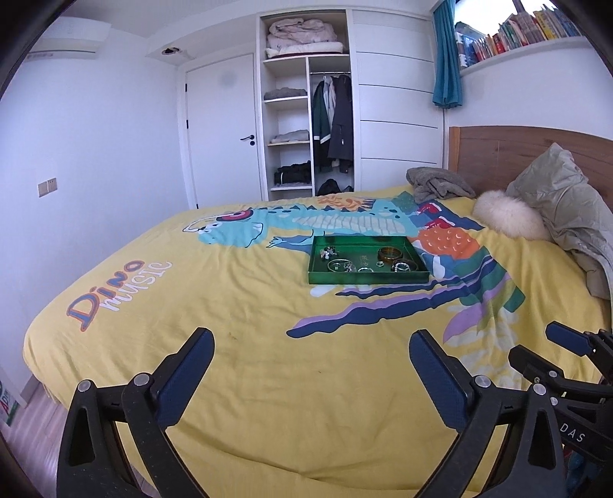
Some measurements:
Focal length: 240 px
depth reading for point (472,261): 0.54m.
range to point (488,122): 0.90m.
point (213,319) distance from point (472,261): 0.67m.
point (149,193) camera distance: 1.82m.
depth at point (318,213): 1.06m.
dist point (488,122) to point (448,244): 0.99m.
